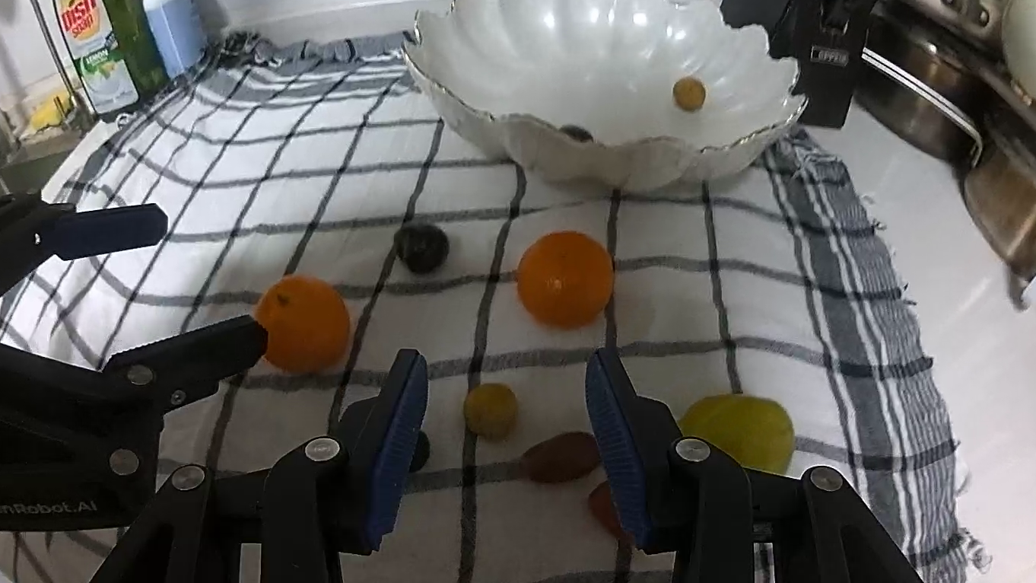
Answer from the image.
Prompt: Ignore everything else; how wide is the small yellow fruit at pixel (490, 411)?
Response: 2.3 cm

Prompt: Does the yellow-green fruit at pixel (740, 430) or the small yellow fruit at pixel (490, 411) sit farther from the camera?
Response: the small yellow fruit

